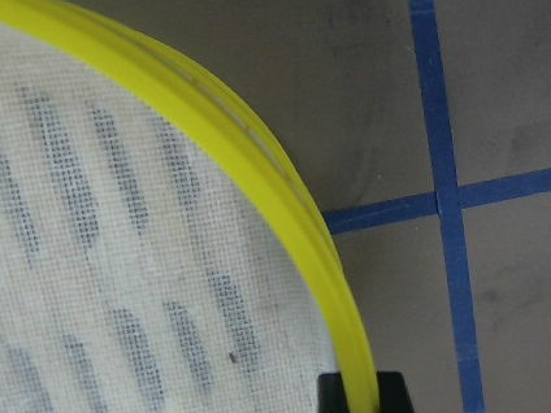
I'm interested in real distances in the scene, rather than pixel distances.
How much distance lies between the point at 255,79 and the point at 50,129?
0.328 feet

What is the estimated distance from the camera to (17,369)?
168 mm

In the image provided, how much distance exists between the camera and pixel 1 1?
109 mm

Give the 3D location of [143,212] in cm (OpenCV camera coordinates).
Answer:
(-3.3, 0.1, 15.6)

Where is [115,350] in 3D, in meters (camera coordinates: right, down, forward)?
(-0.043, 0.038, 0.166)

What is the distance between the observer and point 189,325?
0.164 metres

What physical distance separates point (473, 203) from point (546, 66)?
0.206 ft

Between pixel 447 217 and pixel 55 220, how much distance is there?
0.157 m

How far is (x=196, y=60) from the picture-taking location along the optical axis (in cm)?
23.0

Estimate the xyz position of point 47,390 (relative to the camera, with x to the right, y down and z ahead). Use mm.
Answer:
(-62, 50, 169)

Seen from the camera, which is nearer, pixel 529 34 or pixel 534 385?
pixel 529 34

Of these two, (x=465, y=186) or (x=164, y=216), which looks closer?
(x=164, y=216)

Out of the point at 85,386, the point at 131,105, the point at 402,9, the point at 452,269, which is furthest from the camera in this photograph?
the point at 452,269

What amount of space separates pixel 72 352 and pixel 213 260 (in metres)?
0.046

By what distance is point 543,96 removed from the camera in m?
0.237

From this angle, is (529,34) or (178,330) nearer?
(178,330)

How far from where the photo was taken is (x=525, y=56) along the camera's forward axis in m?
0.233

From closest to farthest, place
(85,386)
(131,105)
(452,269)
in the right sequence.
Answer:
(131,105) → (85,386) → (452,269)

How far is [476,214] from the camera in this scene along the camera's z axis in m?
0.249

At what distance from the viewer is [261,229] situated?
0.496 feet

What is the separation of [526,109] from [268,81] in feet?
0.349

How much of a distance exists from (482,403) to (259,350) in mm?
154

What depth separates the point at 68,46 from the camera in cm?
10.5
